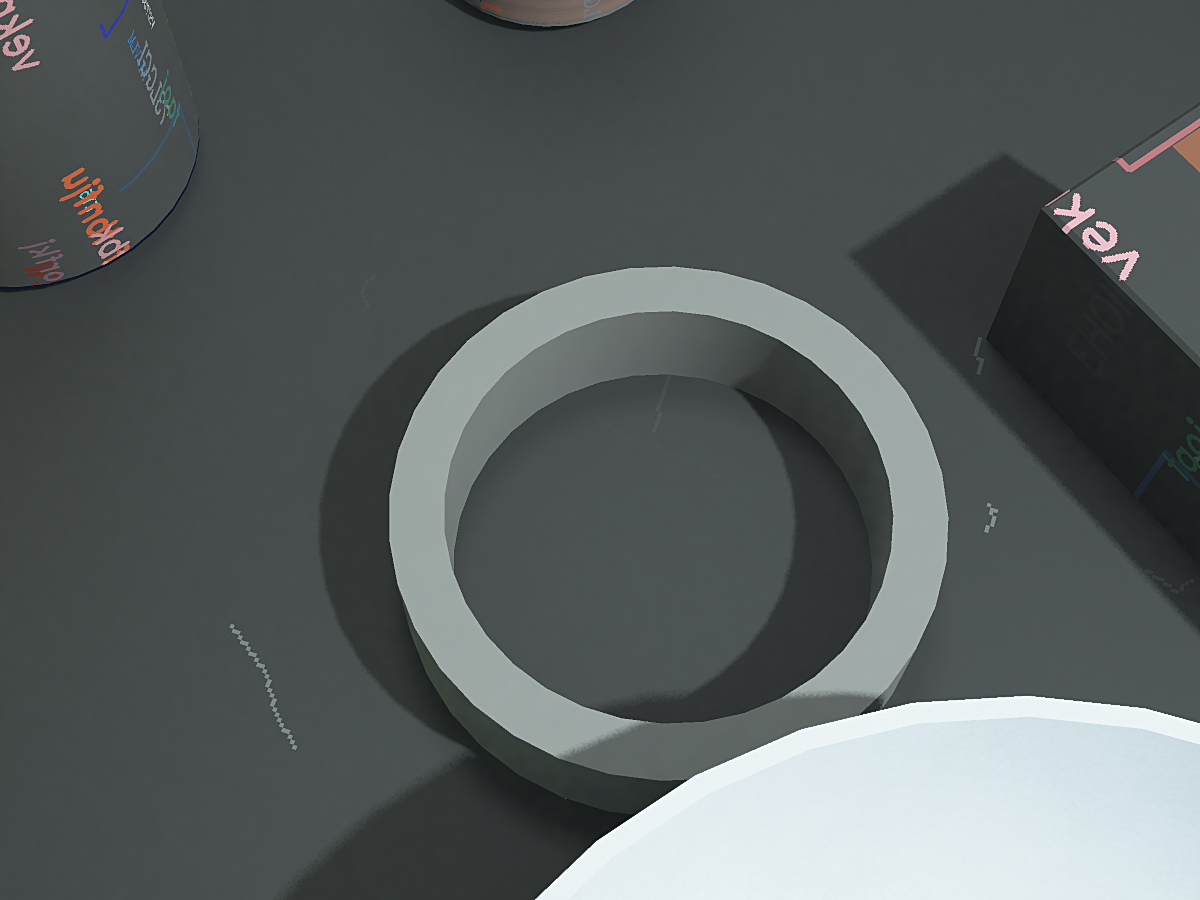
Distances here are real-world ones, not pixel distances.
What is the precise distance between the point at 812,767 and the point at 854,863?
25mm

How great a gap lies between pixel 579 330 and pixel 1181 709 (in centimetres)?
12.5

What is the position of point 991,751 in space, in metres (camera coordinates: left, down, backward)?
(-0.056, 0.043, -0.249)

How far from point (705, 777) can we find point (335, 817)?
8.4cm

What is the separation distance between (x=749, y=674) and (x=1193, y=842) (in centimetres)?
8.2

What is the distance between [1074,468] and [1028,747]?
3.56 inches

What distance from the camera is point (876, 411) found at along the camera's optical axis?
304mm

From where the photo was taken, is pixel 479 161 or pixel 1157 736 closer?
pixel 1157 736

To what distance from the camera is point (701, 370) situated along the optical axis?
331mm

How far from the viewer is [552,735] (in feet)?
0.913

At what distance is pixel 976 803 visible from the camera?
25.7cm

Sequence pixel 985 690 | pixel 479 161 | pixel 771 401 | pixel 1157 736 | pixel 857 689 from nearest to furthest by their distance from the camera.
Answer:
pixel 1157 736 < pixel 857 689 < pixel 985 690 < pixel 771 401 < pixel 479 161

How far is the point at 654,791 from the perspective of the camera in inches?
11.09

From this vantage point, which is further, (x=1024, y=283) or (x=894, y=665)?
(x=1024, y=283)

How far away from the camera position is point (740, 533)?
32.0cm

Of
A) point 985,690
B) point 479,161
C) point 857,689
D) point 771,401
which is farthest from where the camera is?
point 479,161

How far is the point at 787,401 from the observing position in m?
0.326

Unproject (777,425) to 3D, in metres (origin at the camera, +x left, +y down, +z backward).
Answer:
(-0.033, -0.005, -0.329)

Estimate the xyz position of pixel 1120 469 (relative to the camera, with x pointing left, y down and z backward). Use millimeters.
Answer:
(-96, 4, -321)

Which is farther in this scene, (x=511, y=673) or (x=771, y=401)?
(x=771, y=401)

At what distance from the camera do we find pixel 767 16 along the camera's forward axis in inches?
14.60

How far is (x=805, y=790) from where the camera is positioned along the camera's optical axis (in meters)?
0.249

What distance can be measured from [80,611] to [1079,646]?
17.8 centimetres
